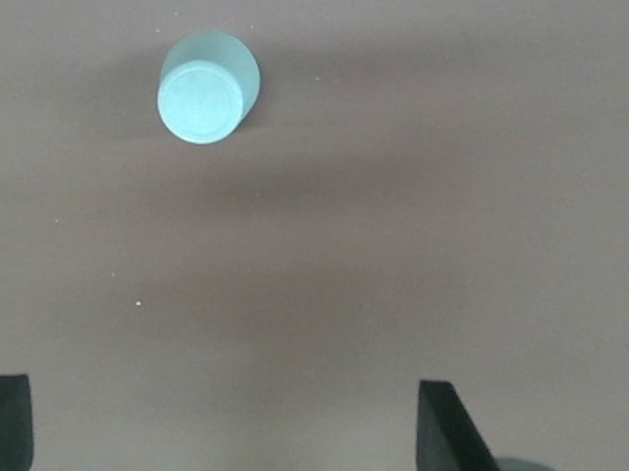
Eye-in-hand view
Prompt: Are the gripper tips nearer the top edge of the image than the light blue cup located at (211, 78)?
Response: No.

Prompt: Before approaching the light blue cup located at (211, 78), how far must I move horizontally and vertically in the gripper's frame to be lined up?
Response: It's 2.7 cm left and 7.9 cm up in the gripper's frame.

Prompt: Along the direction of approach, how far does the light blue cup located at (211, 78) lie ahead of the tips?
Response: 27.1 cm in the pointing direction.

